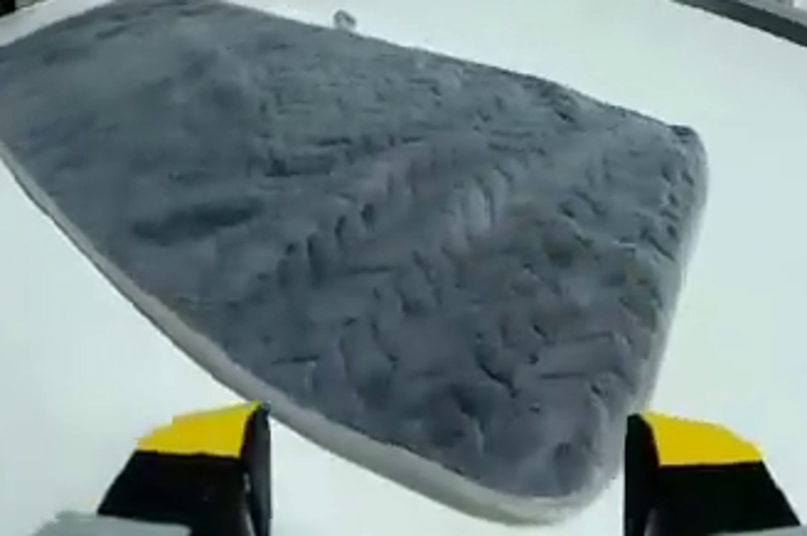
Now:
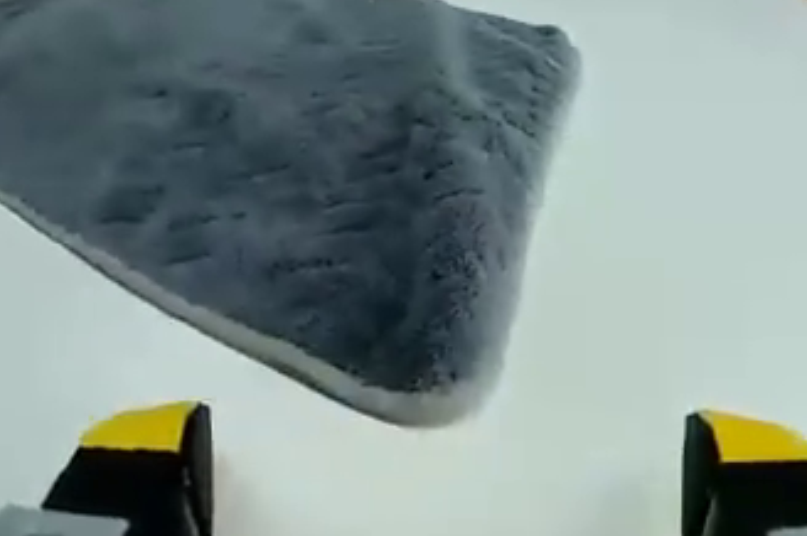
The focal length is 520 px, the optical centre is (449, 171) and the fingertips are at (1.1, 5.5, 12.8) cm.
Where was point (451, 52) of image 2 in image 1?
[586, 154]
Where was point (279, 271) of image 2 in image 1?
[381, 370]
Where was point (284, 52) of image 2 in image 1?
[404, 125]
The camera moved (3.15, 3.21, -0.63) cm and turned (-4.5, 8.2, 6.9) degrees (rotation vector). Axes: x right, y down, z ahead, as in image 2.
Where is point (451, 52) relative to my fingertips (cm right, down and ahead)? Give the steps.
Match in image 1: (586, 154)
Lens distortion: small
Without the rotation = (586, 154) rotated by (4.5, -8.2, -6.9) degrees = (504, 102)
Shift in x = 504 − 451 = 53 px
Pixels from centre = 504 − 449 = 55 px
Depth = (focal length × move right − pixels from centre × move ahead) ÷ shift = (520 × 3.15 − 55 × (-0.63)) ÷ 53 = (1638 − (-34.65)) ÷ 53 = 1672.65 ÷ 53 = 31.6 cm
Right of the camera ≈ 0.1 cm
Down from the camera ≈ -7.4 cm
From the fingertips = (right, down, depth) − fingertips = (0.1, -7.4, 31.6) − (1.1, 5.5, 12.8) = (-1.0, -12.9, 18.8) cm
Is that point where the fingertips would close? no
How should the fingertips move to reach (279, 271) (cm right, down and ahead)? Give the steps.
Match in image 1: (381, 370)
Lens distortion: too large to triangulate
Depth by eye ≈ 17.4 cm
Right of the camera ≈ -6.0 cm
Down from the camera ≈ 3.5 cm
From the fingertips = (right, down, depth) − fingertips = (-6.0, 3.5, 17.4) − (1.1, 5.5, 12.8) = (-7.1, -2.0, 4.6) cm
Is that point where the fingertips would close? no
